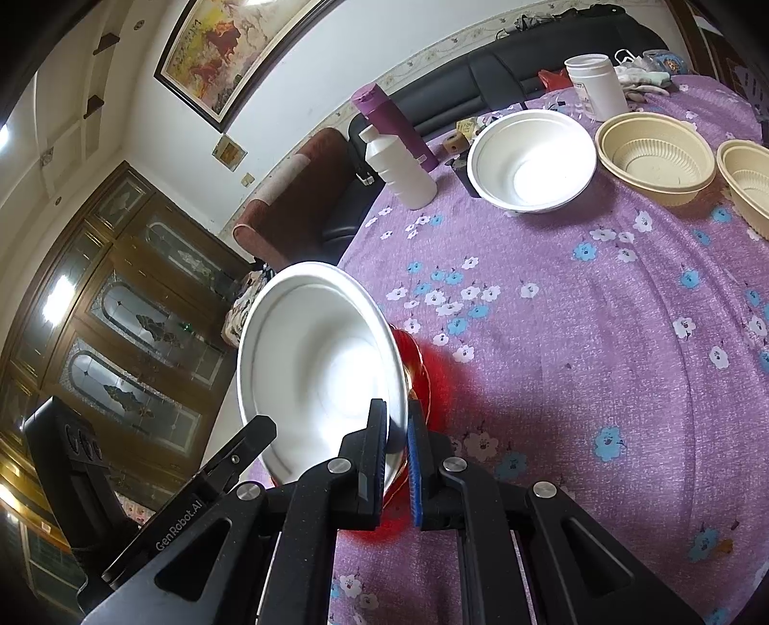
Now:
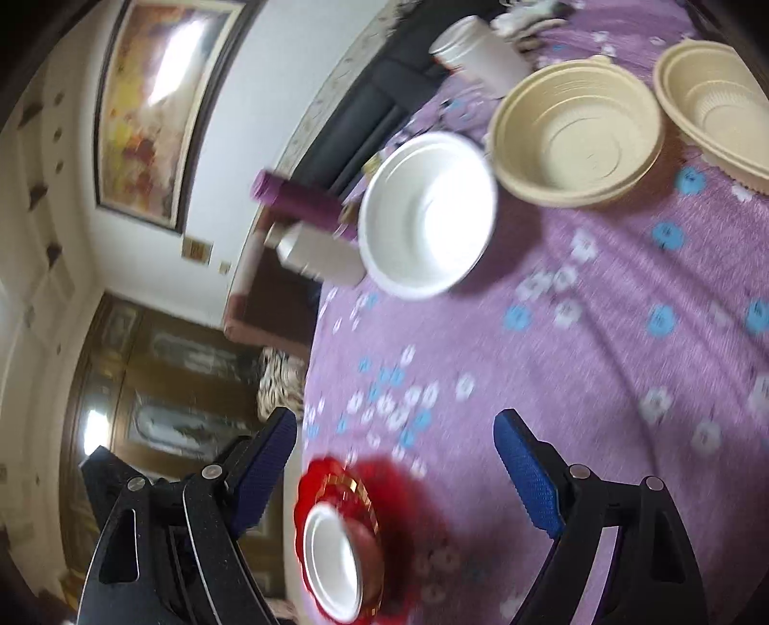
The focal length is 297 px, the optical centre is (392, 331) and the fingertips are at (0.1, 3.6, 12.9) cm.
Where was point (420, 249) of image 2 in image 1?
[508, 189]
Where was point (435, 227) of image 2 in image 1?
[524, 180]
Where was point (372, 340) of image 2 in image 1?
[428, 249]
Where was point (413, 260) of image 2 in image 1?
[503, 193]
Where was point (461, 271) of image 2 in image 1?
[554, 202]
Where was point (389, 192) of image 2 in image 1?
[498, 139]
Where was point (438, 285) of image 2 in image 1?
[526, 208]
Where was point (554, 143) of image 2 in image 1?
[636, 161]
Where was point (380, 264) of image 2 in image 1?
[478, 181]
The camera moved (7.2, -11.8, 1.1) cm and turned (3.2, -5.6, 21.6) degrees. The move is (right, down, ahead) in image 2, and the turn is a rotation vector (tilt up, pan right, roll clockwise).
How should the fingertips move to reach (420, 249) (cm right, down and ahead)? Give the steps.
In image 1: (508, 189)
Lens distortion: too large to triangulate
Depth ≈ 29.6 cm
Right of the camera ≈ 2.9 cm
Down from the camera ≈ -8.3 cm
From the fingertips = (right, down, depth) − fingertips = (2.9, -8.3, 29.6) − (0.1, 3.6, 12.9) = (2.8, -11.9, 16.7) cm
Between the fingers? no
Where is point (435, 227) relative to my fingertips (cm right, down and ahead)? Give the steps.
In image 1: (524, 180)
Lens distortion: too large to triangulate
Depth ≈ 28.1 cm
Right of the camera ≈ 4.3 cm
Down from the camera ≈ -10.3 cm
From the fingertips = (right, down, depth) − fingertips = (4.3, -10.3, 28.1) − (0.1, 3.6, 12.9) = (4.2, -13.9, 15.2) cm
Between the fingers? no
